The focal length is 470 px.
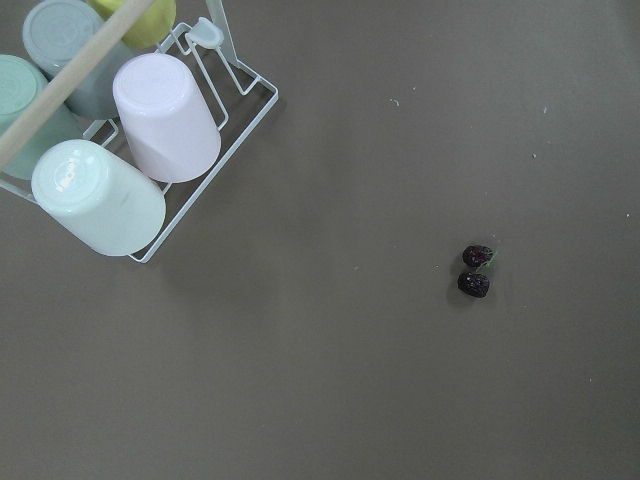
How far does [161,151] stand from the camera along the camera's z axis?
0.357 metres

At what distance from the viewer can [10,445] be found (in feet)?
1.423

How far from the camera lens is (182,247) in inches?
18.52

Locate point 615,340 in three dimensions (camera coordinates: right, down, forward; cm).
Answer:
(30.1, 10.0, 47.2)

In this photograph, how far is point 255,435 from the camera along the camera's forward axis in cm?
44.4

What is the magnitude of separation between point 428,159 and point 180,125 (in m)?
0.266

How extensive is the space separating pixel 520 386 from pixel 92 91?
47.0 centimetres

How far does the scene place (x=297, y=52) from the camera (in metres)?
0.510

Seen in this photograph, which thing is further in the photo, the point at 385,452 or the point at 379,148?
the point at 379,148

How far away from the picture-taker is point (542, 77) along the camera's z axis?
51.7 centimetres

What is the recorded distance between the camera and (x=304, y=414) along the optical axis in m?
0.449

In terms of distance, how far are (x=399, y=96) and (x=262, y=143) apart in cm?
15.8

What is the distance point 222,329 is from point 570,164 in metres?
0.406

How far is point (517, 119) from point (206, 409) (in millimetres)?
442

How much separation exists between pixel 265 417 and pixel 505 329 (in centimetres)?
25.4

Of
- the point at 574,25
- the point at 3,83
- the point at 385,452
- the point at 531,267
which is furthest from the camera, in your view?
the point at 574,25

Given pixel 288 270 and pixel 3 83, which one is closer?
pixel 3 83

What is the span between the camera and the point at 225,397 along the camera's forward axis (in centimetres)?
44.9

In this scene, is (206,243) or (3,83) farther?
(206,243)

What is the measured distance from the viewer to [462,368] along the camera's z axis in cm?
46.2

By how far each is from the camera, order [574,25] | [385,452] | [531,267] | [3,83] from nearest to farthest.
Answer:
1. [3,83]
2. [385,452]
3. [531,267]
4. [574,25]

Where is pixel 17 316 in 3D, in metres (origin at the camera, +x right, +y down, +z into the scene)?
(-0.296, 0.072, 0.453)

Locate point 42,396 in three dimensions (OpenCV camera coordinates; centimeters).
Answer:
(-26.5, 14.7, 44.2)
